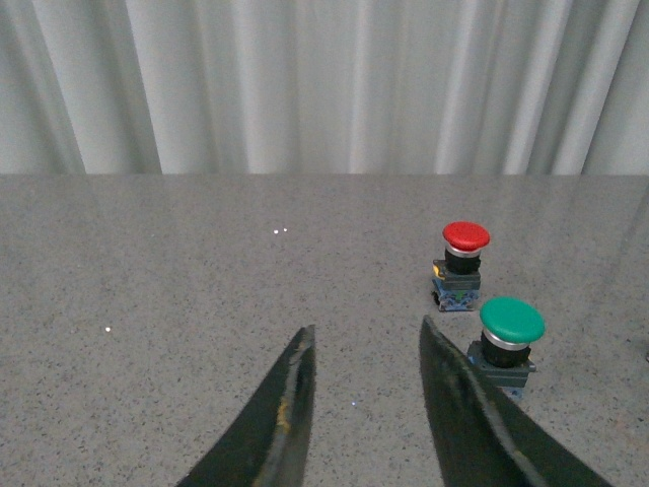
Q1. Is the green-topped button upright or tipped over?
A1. Upright

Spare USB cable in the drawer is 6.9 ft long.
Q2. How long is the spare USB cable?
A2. 6.9 ft

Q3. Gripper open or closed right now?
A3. The gripper is open.

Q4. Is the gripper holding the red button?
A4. No, the red button is sitting on the table, away from the gripper.

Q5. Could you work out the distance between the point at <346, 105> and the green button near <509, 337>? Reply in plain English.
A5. The point at <346, 105> and the green button near <509, 337> sit about 45.7 centimeters from each other.

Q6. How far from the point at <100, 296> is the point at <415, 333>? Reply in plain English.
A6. The distance from the point at <415, 333> to the point at <100, 296> is 29.3 centimeters.

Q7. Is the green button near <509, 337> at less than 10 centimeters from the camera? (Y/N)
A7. N

